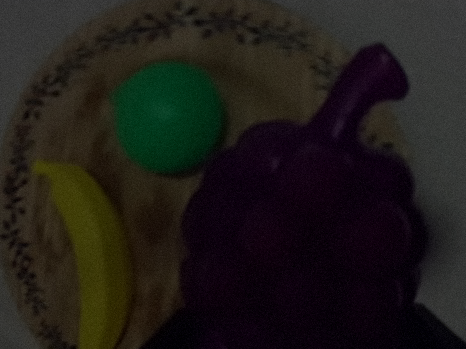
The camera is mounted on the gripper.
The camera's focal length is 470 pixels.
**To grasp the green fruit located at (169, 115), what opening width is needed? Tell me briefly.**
Roughly 7 centimeters.

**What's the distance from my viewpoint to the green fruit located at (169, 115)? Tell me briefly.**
It's roughly 26 centimeters from the lens.

